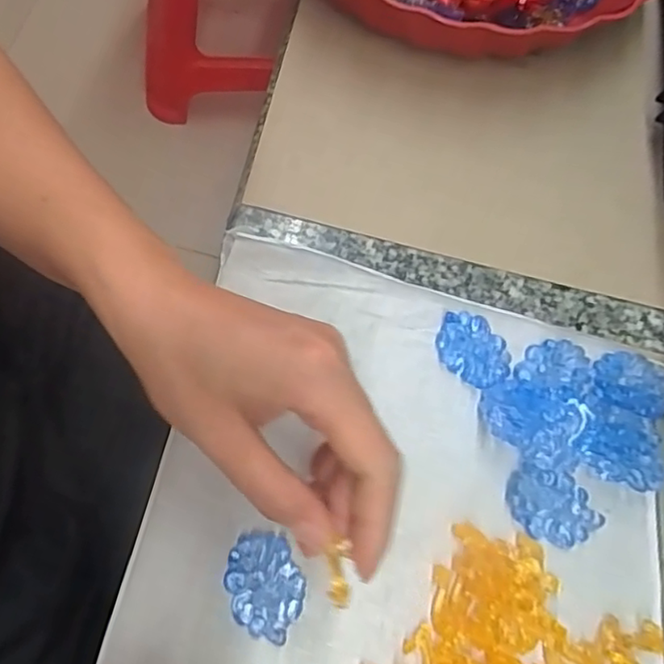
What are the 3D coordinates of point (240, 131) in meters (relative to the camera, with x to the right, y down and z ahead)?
(-0.187, -0.405, 1.136)

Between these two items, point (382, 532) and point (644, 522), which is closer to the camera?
point (382, 532)

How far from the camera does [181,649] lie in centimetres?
25.4

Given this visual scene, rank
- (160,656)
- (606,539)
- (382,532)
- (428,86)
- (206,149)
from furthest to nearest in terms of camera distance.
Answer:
1. (206,149)
2. (428,86)
3. (606,539)
4. (160,656)
5. (382,532)

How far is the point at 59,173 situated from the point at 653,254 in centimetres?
32.6

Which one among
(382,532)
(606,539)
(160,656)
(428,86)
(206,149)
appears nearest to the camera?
(382,532)

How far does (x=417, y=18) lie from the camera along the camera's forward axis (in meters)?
0.314

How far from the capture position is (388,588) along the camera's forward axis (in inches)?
10.78

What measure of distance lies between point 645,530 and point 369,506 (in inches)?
6.26

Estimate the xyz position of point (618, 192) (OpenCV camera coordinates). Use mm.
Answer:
(160, -84, 373)

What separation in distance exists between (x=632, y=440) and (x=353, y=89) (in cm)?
24.2

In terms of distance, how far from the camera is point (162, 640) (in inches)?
9.98

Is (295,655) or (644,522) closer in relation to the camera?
(295,655)

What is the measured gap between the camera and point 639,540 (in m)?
0.307

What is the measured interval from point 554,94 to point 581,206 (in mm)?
68

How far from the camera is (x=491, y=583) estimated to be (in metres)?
0.276

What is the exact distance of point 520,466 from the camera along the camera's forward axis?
30.0 cm

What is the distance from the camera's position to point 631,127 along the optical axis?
0.371 meters

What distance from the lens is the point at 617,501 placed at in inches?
12.15

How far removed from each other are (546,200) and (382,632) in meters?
0.256

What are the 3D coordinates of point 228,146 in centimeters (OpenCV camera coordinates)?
(-21.5, -38.5, 116.9)

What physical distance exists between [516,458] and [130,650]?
0.185 metres

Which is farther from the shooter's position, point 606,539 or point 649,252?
point 649,252
